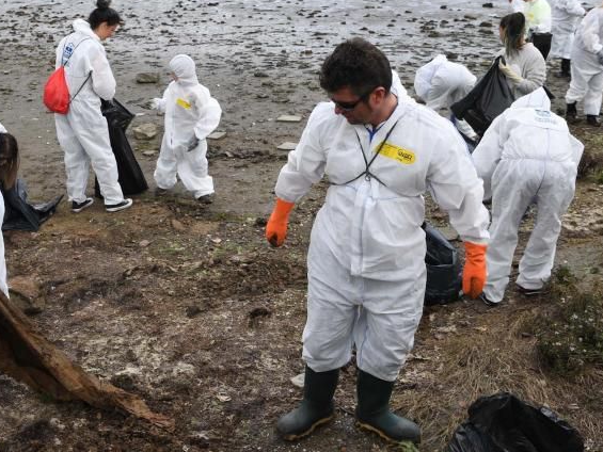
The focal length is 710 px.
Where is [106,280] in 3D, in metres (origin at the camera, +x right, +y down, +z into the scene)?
(-1.43, 0.41, 5.12)

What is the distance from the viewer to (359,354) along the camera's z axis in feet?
11.4

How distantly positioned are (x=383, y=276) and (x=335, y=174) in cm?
48

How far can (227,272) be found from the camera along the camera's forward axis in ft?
17.5

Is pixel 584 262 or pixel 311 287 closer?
pixel 311 287

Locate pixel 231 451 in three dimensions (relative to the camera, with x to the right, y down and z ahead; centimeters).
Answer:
(-35, 111, 352)

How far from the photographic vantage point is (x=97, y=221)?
631cm

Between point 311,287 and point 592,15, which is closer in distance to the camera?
point 311,287

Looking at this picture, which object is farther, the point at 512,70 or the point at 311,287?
the point at 512,70

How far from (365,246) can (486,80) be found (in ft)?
13.7

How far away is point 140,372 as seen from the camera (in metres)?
4.08

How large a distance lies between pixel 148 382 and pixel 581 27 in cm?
751

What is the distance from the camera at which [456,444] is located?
3.25 meters

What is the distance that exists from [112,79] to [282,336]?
9.47 ft

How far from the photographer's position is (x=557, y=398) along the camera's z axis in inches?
156

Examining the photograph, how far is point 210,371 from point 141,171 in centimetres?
321

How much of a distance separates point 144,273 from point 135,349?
1.05m

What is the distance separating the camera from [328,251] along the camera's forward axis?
3.21m

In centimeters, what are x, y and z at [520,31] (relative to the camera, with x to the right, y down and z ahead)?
(193, -174, 664)

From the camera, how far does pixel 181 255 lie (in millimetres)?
5638

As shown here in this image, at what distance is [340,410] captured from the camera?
383 cm

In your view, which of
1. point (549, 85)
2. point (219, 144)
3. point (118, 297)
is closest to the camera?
point (118, 297)

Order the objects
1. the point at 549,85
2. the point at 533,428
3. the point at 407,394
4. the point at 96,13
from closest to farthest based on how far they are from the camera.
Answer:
1. the point at 533,428
2. the point at 407,394
3. the point at 96,13
4. the point at 549,85
